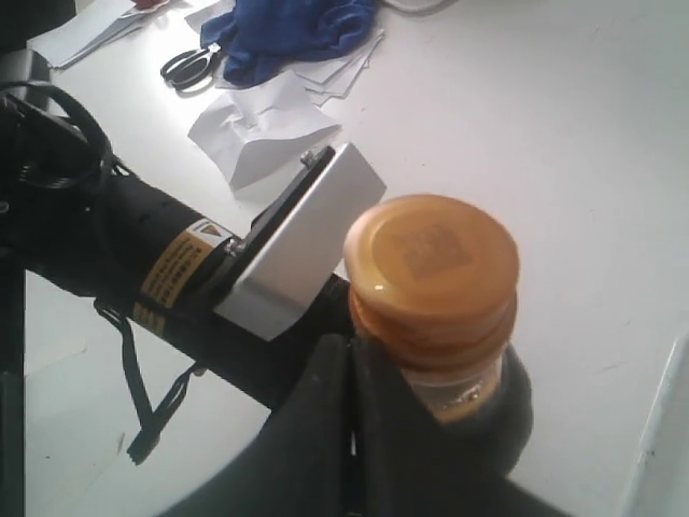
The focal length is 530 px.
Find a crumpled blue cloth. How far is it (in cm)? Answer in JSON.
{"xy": [296, 26], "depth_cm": 63.5}
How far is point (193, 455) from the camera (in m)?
0.355
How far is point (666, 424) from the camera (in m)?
0.314
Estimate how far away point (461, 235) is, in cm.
12.6
